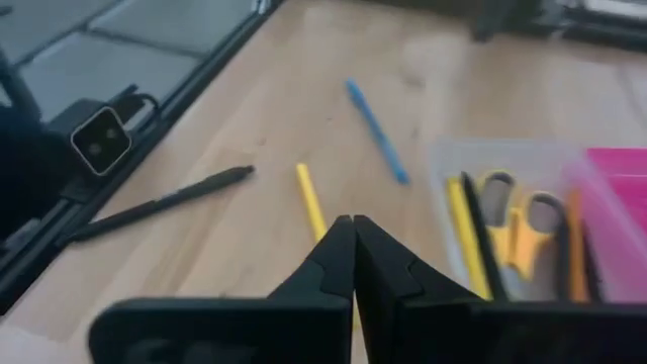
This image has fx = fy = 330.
Prompt: How far is the fingertip position from the yellow-handled scissors at (514,216)? Answer in a sentence.
Response: I estimate 20.7 cm.

Prompt: In image terms, is the yellow pen at (310,200) left of the end effector?
Response: Yes.

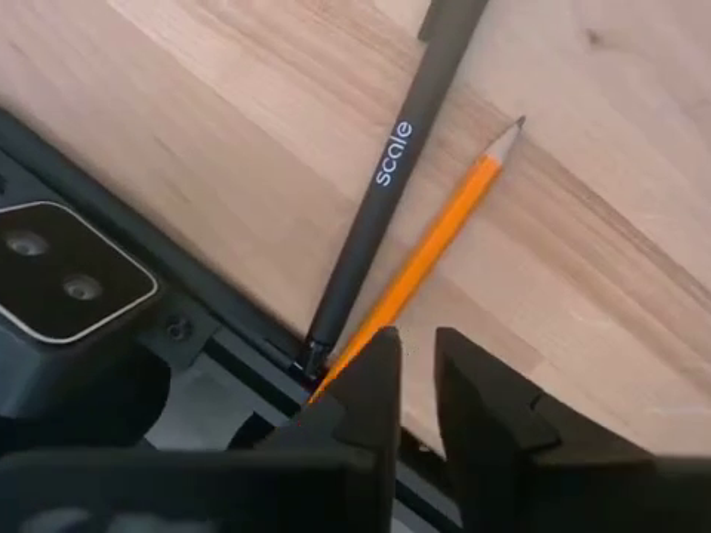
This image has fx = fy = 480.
Prompt: How far is the fingertip position from the black pen at (387,193)? Answer in a sentence.
Response: I estimate 4.7 cm.

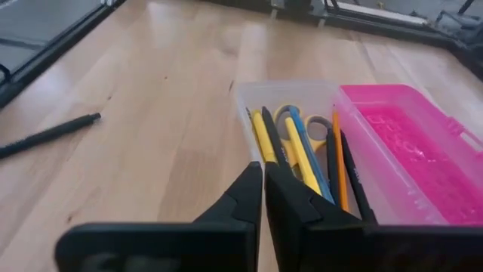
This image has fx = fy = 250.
Prompt: How far is the fingertip position from the yellow-handled scissors at (285,114)? Answer in a sentence.
Response: I estimate 20.2 cm.

